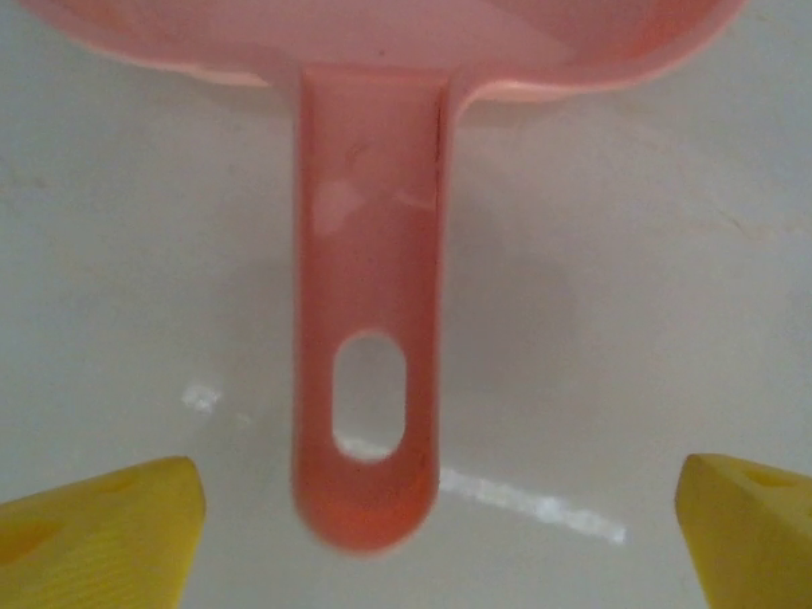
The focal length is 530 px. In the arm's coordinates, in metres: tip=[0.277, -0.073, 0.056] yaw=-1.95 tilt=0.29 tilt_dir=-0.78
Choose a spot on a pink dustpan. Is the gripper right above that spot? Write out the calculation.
Pink dustpan: at (383, 51)
Going straight down, the gripper lands at: (439, 482)
Error right in the image ~ -0.007 m
Error up in the image ~ 0.081 m
Image right, in the arm's axes = (cos(yaw), sin(yaw)) = (cos(-1.95), sin(-1.95)) = (-0.370, -0.929)
Image up, in the arm's axes = (-sin(yaw), cos(yaw)) = (0.929, -0.370)
Move = error right * image right + error up * image up = -0.007 * (-0.370, -0.929) + 0.081 * (0.929, -0.370) = (0.078, -0.023) m
Goal = tip + move = (0.277, -0.073) + (0.078, -0.023) = (0.355, -0.096) m
Length of the move = sqrt(0.078**2 + (-0.023)**2) = 0.081 m
Lined up (within 0.02 m)? 0.081 >= 0.02, so no
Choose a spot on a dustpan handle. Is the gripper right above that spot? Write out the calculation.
Dustpan handle: at (371, 129)
Going straight down, the gripper lands at: (439, 482)
Error right in the image ~ -0.010 m
Error up in the image ~ 0.061 m
Image right, in the arm's axes = (cos(yaw), sin(yaw)) = (cos(-1.95), sin(-1.95)) = (-0.370, -0.929)
Image up, in the arm's axes = (-sin(yaw), cos(yaw)) = (0.929, -0.370)
Move = error right * image right + error up * image up = -0.010 * (-0.370, -0.929) + 0.061 * (0.929, -0.370) = (0.060, -0.013) m
Goal = tip + move = (0.277, -0.073) + (0.060, -0.013) = (0.337, -0.086) m
Length of the move = sqrt(0.060**2 + (-0.013)**2) = 0.061 m
Lined up (within 0.02 m)? 0.061 >= 0.02, so no
